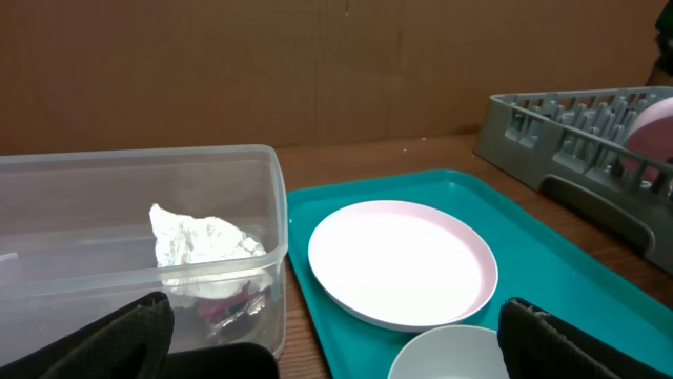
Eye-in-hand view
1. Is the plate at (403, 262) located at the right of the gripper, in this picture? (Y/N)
Y.
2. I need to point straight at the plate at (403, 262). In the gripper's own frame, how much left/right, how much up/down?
6.9 cm to the right, 15.3 cm down.
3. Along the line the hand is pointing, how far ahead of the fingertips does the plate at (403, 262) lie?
21.8 cm.
